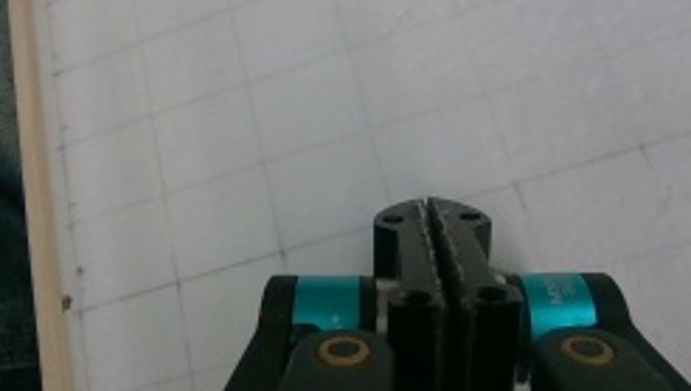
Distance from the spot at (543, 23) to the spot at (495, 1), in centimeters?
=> About 1.1 centimeters.
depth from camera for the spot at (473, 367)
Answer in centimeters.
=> About 7.6 centimeters.
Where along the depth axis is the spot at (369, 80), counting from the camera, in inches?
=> About 5.1 inches.
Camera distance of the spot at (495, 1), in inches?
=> About 5.1 inches.
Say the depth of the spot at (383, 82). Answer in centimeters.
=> About 13.0 centimeters.
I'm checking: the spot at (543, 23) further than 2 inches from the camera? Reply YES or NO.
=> YES.
